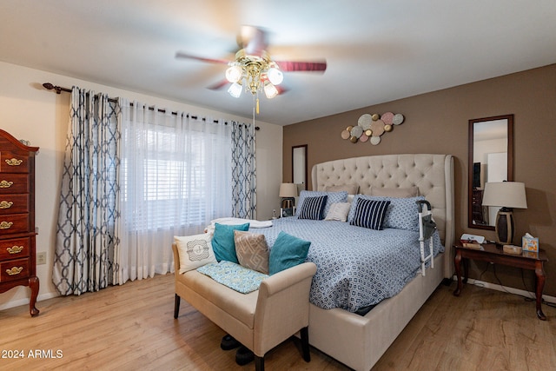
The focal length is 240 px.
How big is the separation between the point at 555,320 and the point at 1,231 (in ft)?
16.8

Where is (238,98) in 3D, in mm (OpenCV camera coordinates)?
(-567, -1245, 3512)

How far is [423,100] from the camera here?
133 inches

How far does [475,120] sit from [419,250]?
5.95ft

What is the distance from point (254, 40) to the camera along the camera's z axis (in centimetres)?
208

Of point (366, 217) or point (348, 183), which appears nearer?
point (366, 217)

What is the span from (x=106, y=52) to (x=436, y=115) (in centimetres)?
386

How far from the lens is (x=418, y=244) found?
8.18ft

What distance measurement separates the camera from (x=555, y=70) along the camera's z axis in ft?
8.21

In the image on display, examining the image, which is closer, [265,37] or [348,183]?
[265,37]

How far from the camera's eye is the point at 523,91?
268cm

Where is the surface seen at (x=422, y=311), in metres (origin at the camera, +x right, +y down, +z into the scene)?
(1.44, 1.25, 2.44)

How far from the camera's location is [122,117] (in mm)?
3131

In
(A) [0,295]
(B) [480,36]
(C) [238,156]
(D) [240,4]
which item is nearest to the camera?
(D) [240,4]

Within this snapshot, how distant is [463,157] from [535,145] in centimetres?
63

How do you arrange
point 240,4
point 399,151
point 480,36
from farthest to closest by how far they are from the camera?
point 399,151, point 480,36, point 240,4

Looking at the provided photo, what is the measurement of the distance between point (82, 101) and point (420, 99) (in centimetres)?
427

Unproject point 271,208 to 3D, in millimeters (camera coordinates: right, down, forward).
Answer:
(-135, 470, 5094)

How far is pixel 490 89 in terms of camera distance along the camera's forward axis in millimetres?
2875

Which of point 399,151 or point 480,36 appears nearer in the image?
point 480,36

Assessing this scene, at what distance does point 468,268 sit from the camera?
3037mm

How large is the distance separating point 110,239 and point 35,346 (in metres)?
1.31

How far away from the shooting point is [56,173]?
277 centimetres
